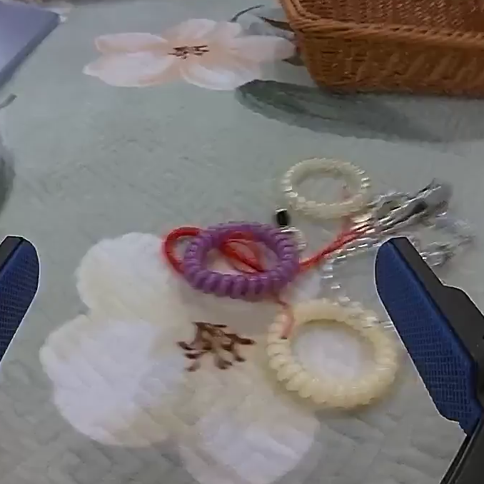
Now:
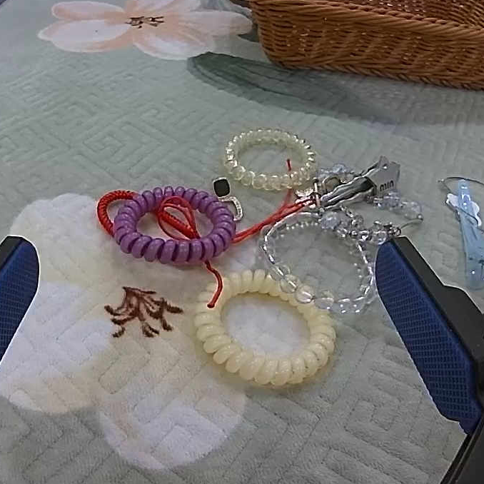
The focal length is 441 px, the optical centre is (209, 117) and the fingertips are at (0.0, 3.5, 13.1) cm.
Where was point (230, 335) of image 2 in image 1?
[300, 363]
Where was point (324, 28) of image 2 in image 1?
[368, 51]
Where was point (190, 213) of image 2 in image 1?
[255, 246]
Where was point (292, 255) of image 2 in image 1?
[354, 281]
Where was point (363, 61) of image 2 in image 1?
[407, 80]
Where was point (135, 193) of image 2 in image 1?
[199, 229]
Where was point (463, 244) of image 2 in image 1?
out of view
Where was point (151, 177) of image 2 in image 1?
[214, 212]
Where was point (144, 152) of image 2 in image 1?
[205, 187]
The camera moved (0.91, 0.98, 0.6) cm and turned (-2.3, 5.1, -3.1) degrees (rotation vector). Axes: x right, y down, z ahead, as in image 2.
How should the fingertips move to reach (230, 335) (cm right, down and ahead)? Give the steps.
Same point in image 1: (300, 363)
Lens distortion: too large to triangulate
Depth by eye: about 15.6 cm
Right of the camera: about 0.8 cm
Down from the camera: about 8.4 cm
Offset = (right, down, depth) - fingertips = (0.8, 8.4, 15.6) - (0.0, 3.5, 13.1) = (0.8, 4.9, 2.5) cm
Is that point where the fingertips would close? no
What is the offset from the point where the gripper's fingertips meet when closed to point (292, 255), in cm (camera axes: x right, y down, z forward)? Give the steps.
Same point in image 1: (354, 281)
Lens distortion: too large to triangulate
Depth by eye: about 19.2 cm
Right of the camera: about 3.8 cm
Down from the camera: about 6.3 cm
Offset = (right, down, depth) - fingertips = (3.8, 6.3, 19.2) - (0.0, 3.5, 13.1) = (3.8, 2.8, 6.1) cm
Is that point where the fingertips would close? no
